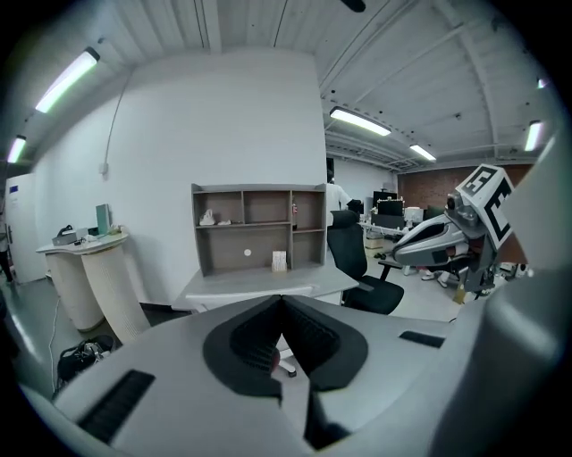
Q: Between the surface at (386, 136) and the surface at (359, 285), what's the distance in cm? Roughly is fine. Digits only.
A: 339
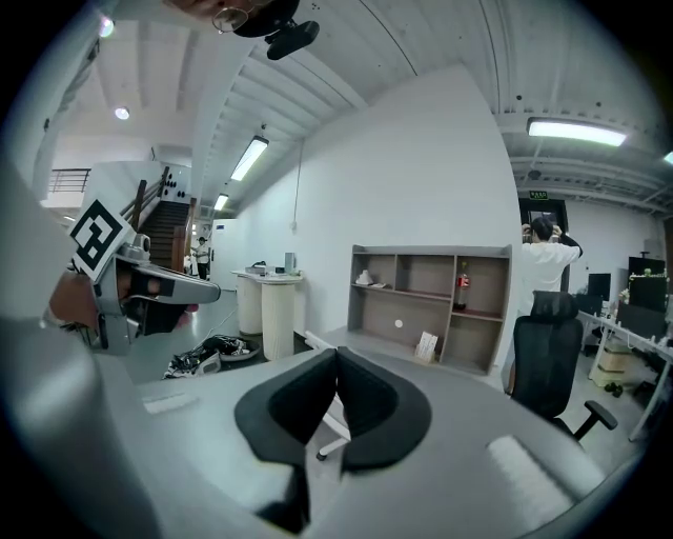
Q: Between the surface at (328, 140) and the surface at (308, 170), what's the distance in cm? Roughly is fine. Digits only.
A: 40
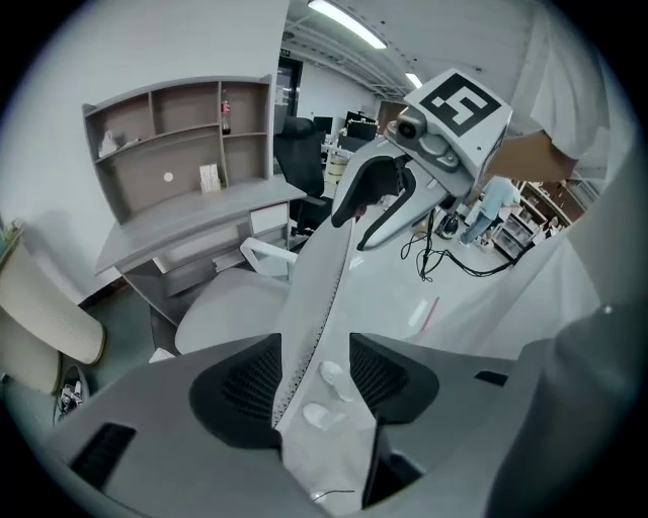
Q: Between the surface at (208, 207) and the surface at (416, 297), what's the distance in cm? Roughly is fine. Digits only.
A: 165
